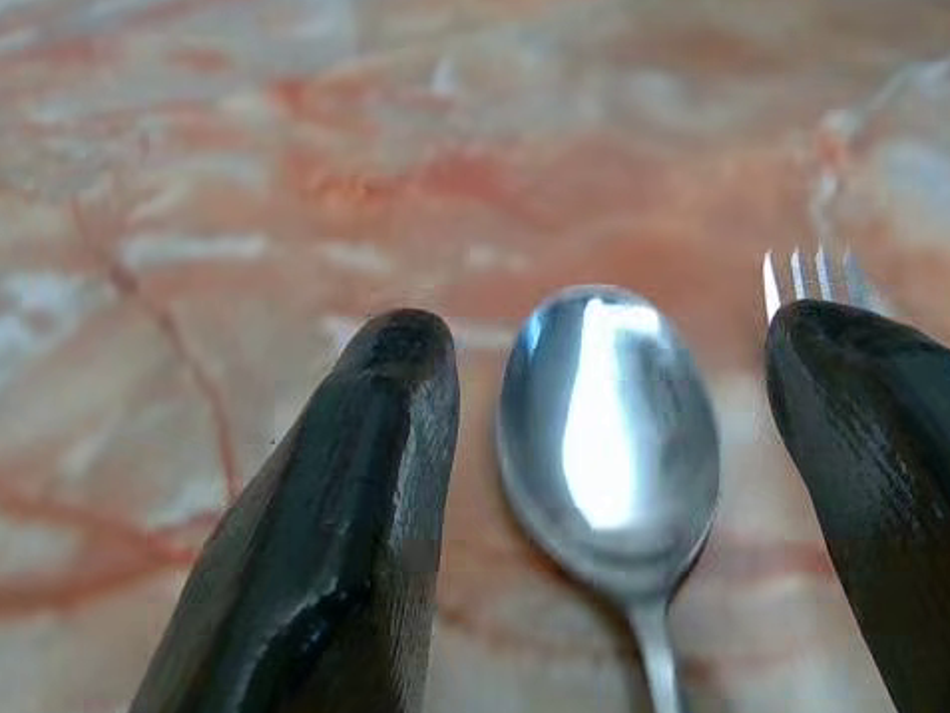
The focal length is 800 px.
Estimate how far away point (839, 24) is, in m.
0.311
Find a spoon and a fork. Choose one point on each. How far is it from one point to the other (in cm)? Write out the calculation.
Spoon: pixel (608, 415), depth ≈ 14.3 cm
Fork: pixel (803, 275), depth ≈ 18.4 cm
Offset in the image plane ≈ 5.5 cm
Depth offset = 18.4 − 14.3 = 4.1 cm
Straight-line distance = √(offset in the image plane² + depth offset²) = √(5.5² + 4.1²) = 6.9 cm
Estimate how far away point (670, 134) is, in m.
0.239
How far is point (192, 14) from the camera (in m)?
0.308
